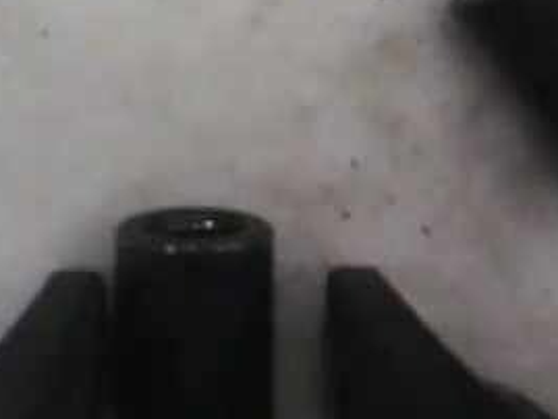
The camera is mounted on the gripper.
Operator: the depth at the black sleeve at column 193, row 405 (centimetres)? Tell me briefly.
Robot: Maybe 10.7 centimetres.
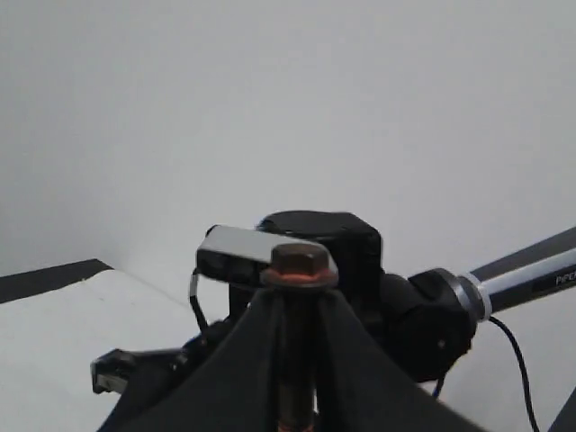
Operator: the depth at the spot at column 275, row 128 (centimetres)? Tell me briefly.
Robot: Maybe 72.2 centimetres.
